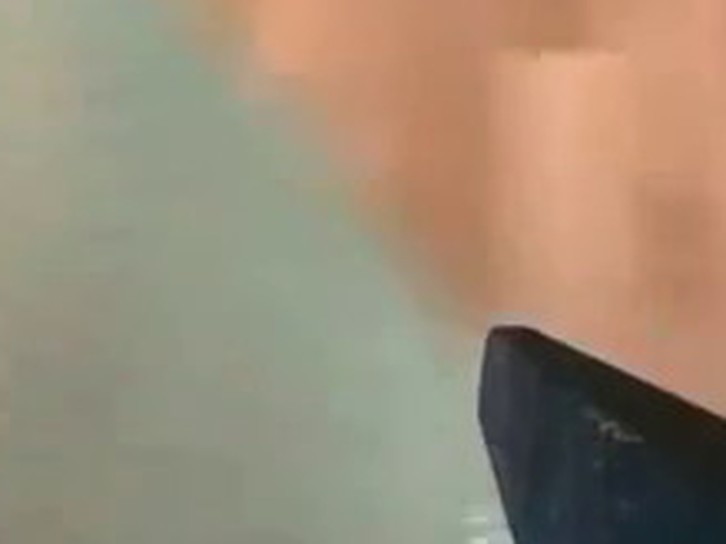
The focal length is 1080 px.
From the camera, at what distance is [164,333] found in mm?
211

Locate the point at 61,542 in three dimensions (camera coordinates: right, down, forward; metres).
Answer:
(-0.055, 0.049, 0.191)

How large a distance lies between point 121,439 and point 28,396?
2.1 centimetres

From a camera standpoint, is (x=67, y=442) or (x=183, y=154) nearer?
(x=67, y=442)

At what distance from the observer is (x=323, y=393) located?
20.8cm

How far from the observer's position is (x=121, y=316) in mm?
212

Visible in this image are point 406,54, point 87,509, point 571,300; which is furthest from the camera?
point 406,54

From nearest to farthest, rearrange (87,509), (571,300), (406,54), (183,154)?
(87,509) < (183,154) < (571,300) < (406,54)

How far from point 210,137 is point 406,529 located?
0.09m

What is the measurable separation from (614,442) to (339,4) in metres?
0.38

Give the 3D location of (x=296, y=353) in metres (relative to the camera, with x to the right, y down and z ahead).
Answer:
(-0.014, 0.016, 0.211)

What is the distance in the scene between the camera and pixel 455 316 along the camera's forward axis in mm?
385

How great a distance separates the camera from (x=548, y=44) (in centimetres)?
44.1

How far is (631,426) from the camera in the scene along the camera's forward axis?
0.09m

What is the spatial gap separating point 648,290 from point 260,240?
0.21 metres

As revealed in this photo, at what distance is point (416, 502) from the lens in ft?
0.66

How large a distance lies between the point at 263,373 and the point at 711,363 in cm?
21.9

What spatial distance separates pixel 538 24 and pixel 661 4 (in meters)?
0.05

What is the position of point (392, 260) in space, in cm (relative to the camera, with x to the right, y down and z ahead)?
(0.5, -0.3, 22.1)

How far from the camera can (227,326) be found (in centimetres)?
21.2

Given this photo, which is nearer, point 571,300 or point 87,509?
point 87,509

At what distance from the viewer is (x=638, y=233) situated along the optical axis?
405 millimetres
